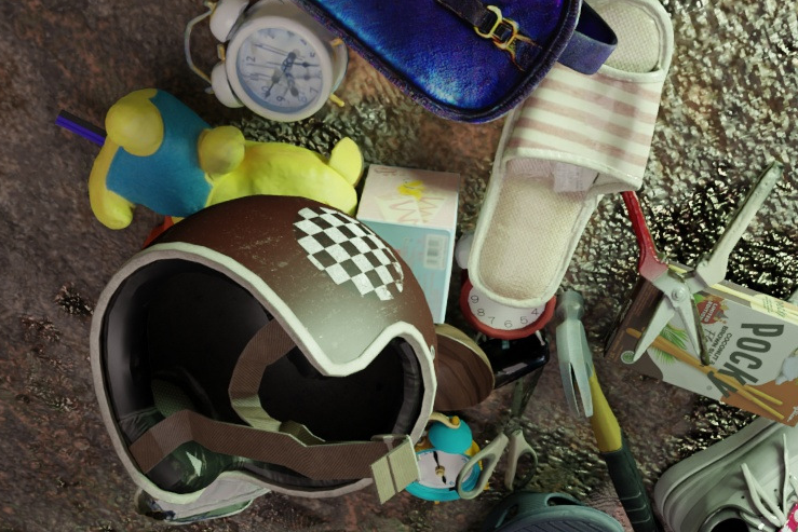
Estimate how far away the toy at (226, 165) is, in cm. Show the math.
Edge pixels: (88, 179), (363, 161)
Physical size ≈ 21.6 cm
Apparent size = √((363 − 88)² + (179 − 161)²) = 276 px
Focal length ≈ 990 px
Depth = focal length × physical size ÷ apparent size = 990 × 21.6 ÷ 276 = 77.5 cm
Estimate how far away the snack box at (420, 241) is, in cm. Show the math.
Edge pixels: (435, 171), (435, 323)
Physical size ≈ 12.5 cm
Apparent size = 323 − 171 = 152 px
Depth = focal length × physical size ÷ apparent size = 990 × 12.5 ÷ 152 = 81.4 cm
